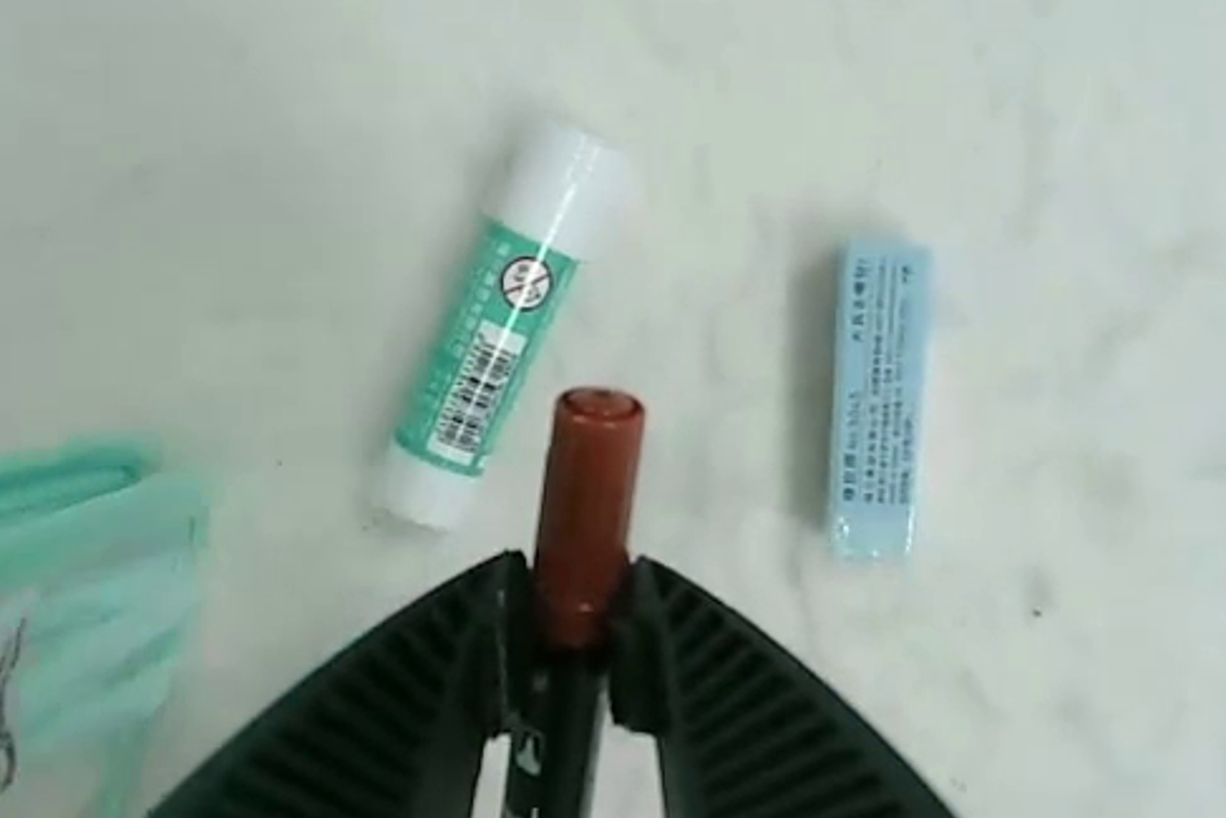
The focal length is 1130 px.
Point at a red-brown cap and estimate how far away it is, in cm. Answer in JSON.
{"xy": [592, 484], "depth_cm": 12.9}
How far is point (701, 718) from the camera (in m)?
0.106
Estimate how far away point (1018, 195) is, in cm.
21.3
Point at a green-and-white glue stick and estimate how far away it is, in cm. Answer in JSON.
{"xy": [494, 323], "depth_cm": 20.9}
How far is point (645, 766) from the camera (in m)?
0.234
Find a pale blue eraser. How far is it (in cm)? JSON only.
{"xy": [882, 403], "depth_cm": 20.9}
